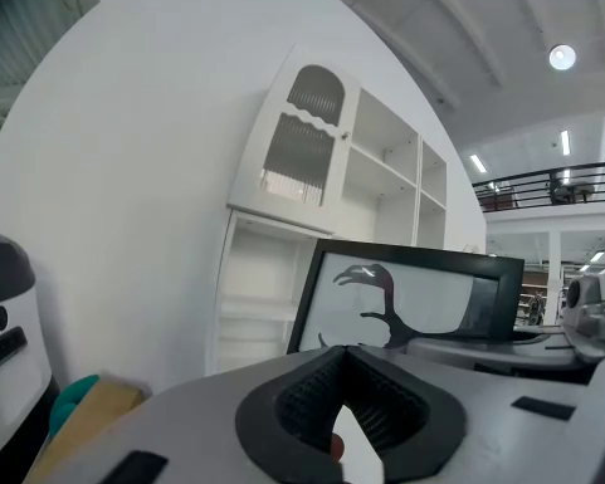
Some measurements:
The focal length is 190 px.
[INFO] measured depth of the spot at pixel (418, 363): 7.0 cm
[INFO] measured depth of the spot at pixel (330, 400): 8.1 cm
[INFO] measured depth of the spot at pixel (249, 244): 70.6 cm
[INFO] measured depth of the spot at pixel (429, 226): 89.7 cm
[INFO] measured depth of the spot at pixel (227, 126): 69.9 cm
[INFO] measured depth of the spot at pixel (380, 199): 94.1 cm
